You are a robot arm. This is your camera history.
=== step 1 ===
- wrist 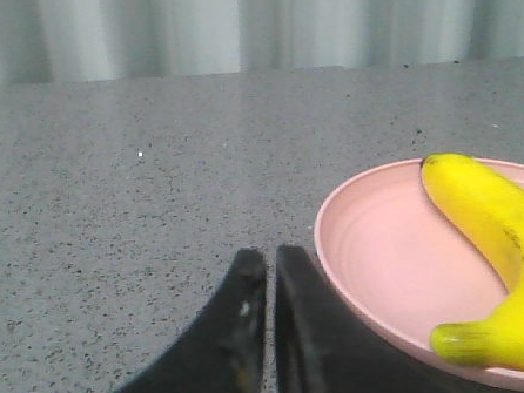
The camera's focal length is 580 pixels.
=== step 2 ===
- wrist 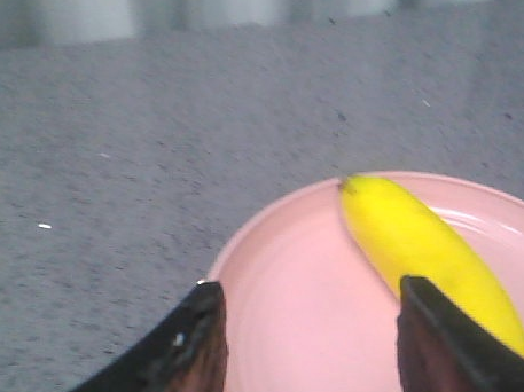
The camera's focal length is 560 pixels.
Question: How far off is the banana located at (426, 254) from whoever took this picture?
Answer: 0.262m

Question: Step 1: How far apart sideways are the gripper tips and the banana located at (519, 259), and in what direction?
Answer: right 0.130m

